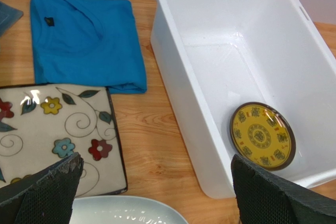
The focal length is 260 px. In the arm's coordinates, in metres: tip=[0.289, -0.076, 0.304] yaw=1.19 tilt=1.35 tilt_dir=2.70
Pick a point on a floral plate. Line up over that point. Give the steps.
Floral plate: at (49, 131)
Spot straight below the gripper: (111, 219)
Gap right in the picture ≈ -0.116 m
Gap up in the picture ≈ 0.137 m
Picture right, in the arm's axes = (cos(yaw), sin(yaw)) = (cos(1.19), sin(1.19)) = (0.372, 0.928)
Picture up, in the arm's axes = (-sin(yaw), cos(yaw)) = (-0.928, 0.372)
Move = gap right × picture right + gap up × picture up = -0.116 × (0.372, 0.928) + 0.137 × (-0.928, 0.372) = (-0.170, -0.057) m
Goal = tip + move = (0.289, -0.076) + (-0.170, -0.057) = (0.119, -0.133) m
Distance to move = √((-0.170)² + (-0.057)²) = 0.179 m
Lined up before the move (within 0.02 m)? 0.179 ≥ 0.02, so no
